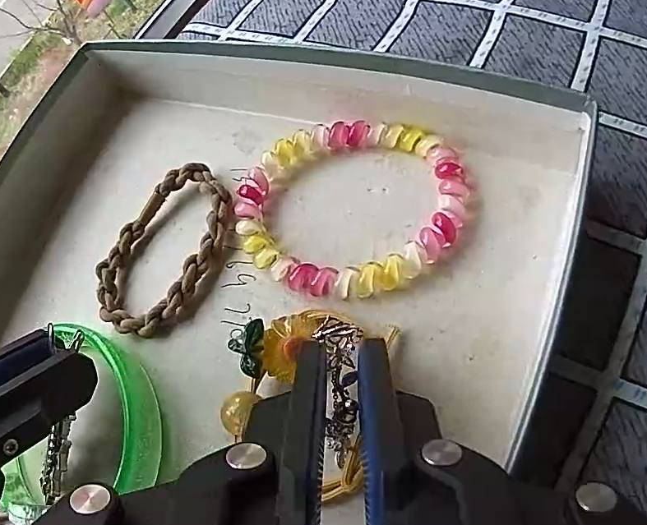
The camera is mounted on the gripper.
Compute the norm of the vector from the point at 485,54 to the point at 229,330. I need it in metres.
0.137 m
Which of the point at 229,263 and the point at 441,390 is the camera farther from?
The point at 229,263
is the point at 131,347 closer than 0.4 m to the camera
Yep
What's the depth of the point at 245,50 in this frame? I need it in metres.
0.162 m
Camera-to-point at 229,330 range? I need it in metres.
0.152 m
